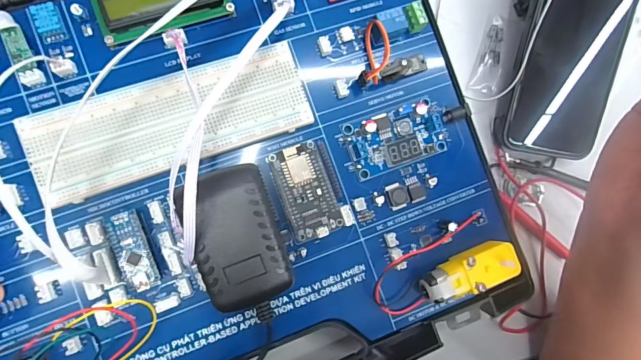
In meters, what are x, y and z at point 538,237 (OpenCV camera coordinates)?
(0.173, 0.046, 0.307)

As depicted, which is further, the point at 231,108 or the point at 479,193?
the point at 479,193

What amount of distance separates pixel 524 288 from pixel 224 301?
0.203 m

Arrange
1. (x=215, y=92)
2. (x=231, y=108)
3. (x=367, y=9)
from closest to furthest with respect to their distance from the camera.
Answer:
1. (x=215, y=92)
2. (x=231, y=108)
3. (x=367, y=9)

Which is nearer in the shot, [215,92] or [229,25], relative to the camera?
[215,92]

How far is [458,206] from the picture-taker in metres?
0.269

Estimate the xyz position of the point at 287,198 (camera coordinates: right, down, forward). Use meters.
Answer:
(-0.020, 0.011, 0.239)

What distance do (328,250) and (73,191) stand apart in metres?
0.157

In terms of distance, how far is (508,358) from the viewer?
30.3 cm

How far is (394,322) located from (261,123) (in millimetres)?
157

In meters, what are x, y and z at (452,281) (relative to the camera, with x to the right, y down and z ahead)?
(0.083, 0.064, 0.243)

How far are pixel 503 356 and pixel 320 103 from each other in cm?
24.0

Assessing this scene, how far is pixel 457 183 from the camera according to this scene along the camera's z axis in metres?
0.269

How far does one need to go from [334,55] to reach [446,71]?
8.1 cm

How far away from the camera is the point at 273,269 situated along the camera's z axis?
0.215 meters

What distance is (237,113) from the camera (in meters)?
0.242

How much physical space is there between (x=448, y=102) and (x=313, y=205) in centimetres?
12.1

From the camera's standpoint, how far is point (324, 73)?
0.856 feet

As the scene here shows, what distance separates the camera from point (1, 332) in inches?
8.86

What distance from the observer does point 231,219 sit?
0.213 m

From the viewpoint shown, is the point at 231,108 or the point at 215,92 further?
the point at 231,108

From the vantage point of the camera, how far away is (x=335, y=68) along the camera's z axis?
0.263 metres

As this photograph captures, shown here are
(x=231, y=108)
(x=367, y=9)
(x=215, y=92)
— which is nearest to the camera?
(x=215, y=92)
